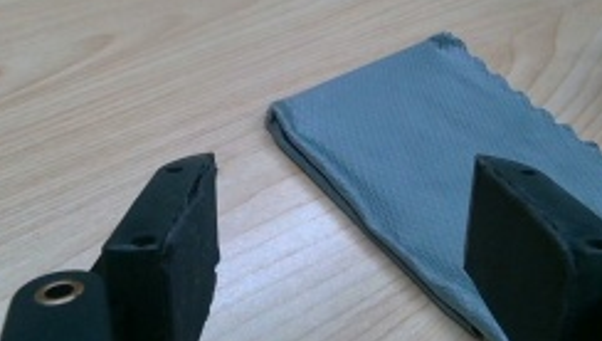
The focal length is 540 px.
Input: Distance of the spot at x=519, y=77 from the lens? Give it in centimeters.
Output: about 27.6 centimeters
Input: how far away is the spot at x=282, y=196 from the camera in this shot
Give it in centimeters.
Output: about 20.0 centimeters
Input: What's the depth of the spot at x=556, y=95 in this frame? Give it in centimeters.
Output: about 27.0 centimeters
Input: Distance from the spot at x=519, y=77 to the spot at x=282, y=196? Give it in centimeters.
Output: about 15.2 centimeters
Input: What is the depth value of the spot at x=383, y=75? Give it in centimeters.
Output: about 25.7 centimeters
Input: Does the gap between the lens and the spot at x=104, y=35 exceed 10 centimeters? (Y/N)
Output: Y
